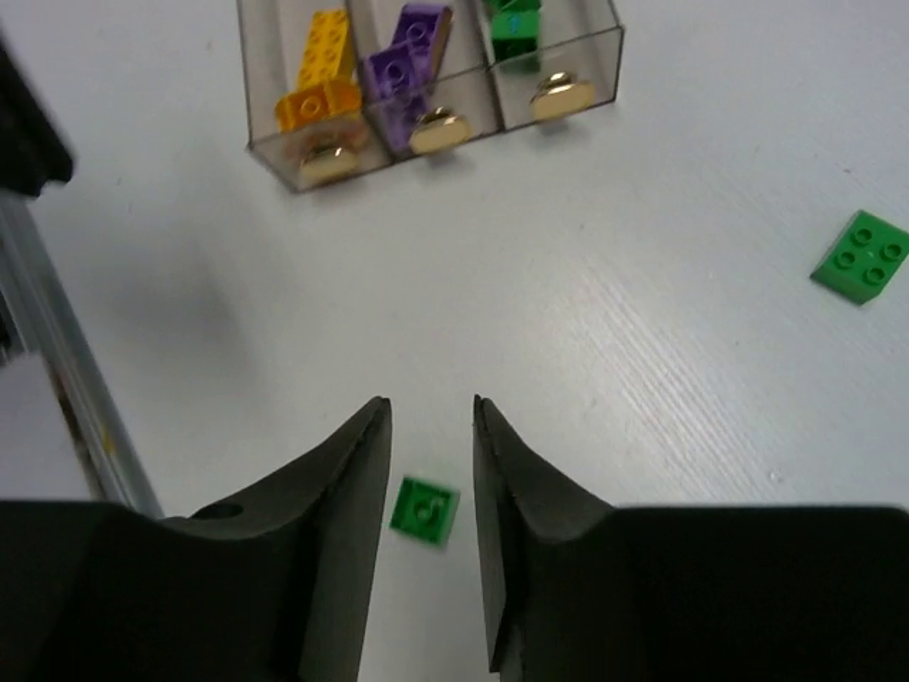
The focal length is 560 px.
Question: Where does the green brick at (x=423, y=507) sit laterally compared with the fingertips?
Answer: left 0.5in

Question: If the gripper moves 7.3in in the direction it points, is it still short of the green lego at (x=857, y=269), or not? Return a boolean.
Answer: false

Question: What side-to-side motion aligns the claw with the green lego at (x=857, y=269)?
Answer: right 8.8in

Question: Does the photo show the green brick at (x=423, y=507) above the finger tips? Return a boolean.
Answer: false

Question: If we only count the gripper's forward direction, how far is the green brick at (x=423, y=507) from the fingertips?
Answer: approximately 2.0in

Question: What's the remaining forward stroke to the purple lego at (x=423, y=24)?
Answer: approximately 13.7in

